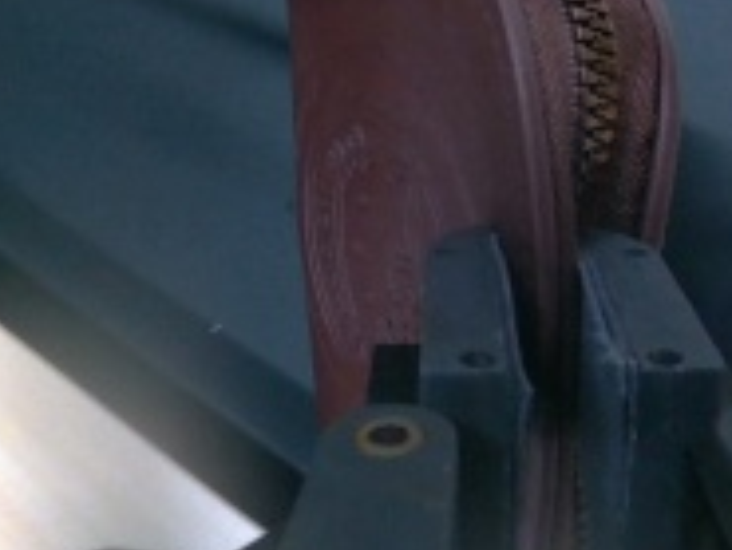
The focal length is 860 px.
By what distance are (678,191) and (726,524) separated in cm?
11.6

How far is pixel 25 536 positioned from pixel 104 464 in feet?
0.12

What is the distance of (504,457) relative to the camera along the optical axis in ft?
0.25

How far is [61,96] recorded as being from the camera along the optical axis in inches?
10.05

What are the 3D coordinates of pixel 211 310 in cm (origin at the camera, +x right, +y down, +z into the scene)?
(-3.9, 0.9, 22.5)

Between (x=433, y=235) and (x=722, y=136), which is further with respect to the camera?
(x=722, y=136)

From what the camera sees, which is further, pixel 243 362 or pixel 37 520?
pixel 37 520

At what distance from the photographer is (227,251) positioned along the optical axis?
22.4 centimetres

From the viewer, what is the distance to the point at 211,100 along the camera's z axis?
0.23 meters

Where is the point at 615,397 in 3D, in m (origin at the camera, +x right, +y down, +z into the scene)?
(0.022, 0.011, 0.075)

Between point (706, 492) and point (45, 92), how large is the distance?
0.770 feet

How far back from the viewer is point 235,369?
220 mm

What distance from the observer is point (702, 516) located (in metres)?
0.07

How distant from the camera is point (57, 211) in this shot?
254 mm

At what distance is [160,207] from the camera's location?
0.771ft

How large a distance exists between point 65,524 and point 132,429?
36 mm

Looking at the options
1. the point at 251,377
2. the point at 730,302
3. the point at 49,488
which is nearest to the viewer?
the point at 730,302
